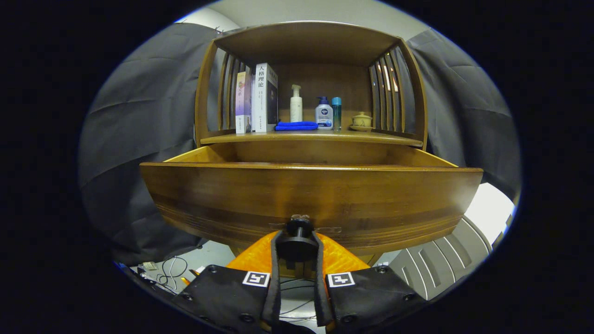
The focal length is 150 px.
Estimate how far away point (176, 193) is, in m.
0.148
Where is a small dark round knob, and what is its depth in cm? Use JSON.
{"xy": [298, 228], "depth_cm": 12.7}
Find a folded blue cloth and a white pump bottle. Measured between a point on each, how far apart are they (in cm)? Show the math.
Folded blue cloth: pixel (296, 125), depth ≈ 45.7 cm
White pump bottle: pixel (296, 105), depth ≈ 48.4 cm
Difference in the image plane ≈ 10.4 cm
Depth difference = 48.4 − 45.7 = 2.7 cm
Total distance = √(difference in the image plane² + depth difference²) = √(10.4² + 2.7²) = 10.7 cm
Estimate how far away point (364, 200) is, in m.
0.125
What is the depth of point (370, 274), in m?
0.056
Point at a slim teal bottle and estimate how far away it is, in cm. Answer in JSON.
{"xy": [336, 113], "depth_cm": 49.3}
